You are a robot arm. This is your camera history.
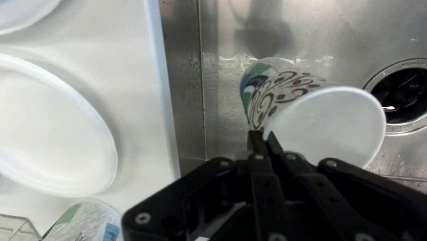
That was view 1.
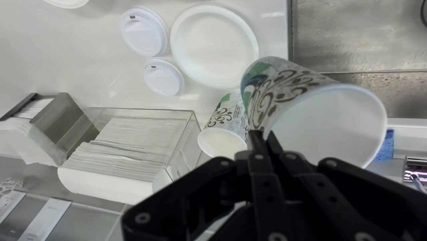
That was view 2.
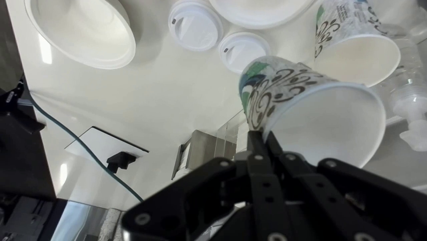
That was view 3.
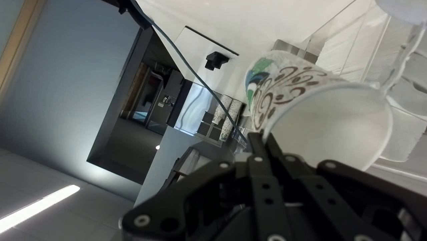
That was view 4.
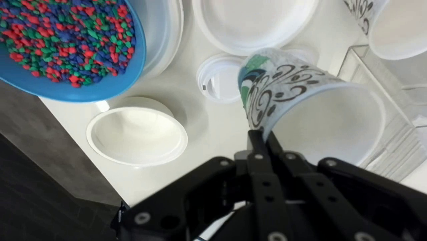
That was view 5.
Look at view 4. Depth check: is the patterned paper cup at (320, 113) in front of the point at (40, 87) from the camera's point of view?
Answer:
yes
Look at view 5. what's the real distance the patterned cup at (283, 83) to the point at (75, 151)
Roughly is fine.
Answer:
around 2.28 m
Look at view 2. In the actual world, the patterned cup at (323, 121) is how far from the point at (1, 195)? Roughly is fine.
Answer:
around 0.98 m
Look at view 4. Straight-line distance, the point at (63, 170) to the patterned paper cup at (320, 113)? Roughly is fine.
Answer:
around 4.54 m
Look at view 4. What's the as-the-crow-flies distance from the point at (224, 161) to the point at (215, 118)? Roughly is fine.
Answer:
around 2.14 m
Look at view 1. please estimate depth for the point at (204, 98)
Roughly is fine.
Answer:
around 0.38 m
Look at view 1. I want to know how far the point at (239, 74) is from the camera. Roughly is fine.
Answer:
around 0.35 m
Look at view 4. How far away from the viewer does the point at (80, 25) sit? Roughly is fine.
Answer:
around 3.69 m
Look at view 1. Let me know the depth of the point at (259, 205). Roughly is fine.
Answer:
around 0.08 m
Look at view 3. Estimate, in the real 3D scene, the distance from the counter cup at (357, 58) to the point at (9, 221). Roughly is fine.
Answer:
around 7.91 m
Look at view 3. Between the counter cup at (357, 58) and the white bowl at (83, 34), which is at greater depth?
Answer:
the white bowl
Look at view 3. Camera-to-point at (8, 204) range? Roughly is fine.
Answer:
around 5.98 m
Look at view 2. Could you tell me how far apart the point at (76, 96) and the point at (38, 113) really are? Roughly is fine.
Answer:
around 0.10 m
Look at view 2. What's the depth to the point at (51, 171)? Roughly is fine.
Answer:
around 0.80 m
